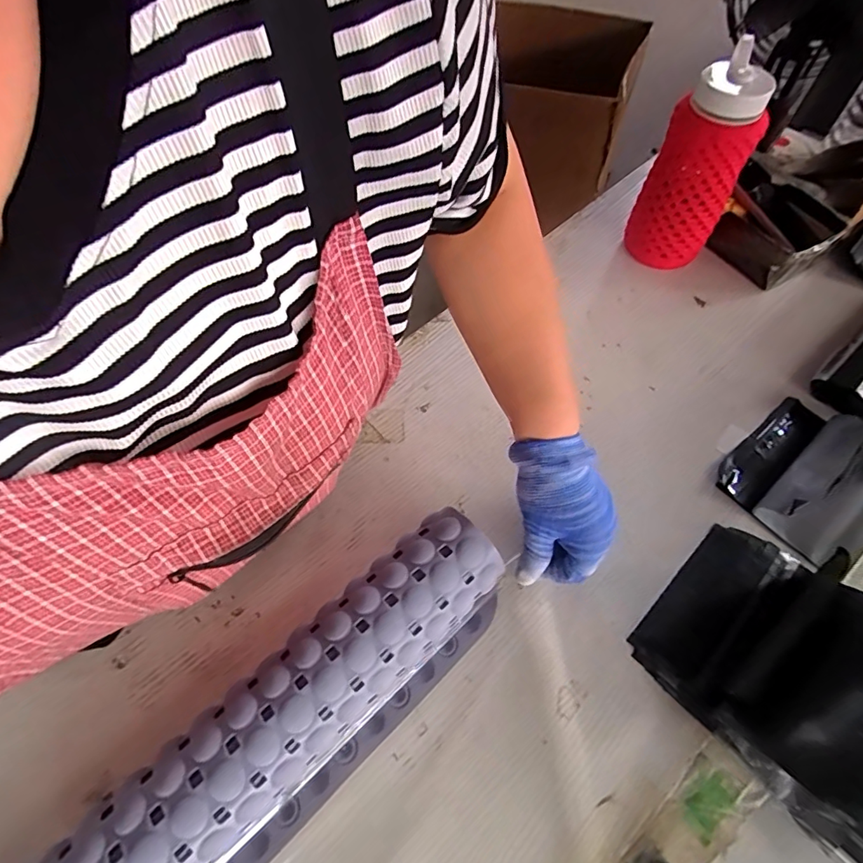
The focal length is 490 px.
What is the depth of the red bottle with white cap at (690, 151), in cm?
56.9
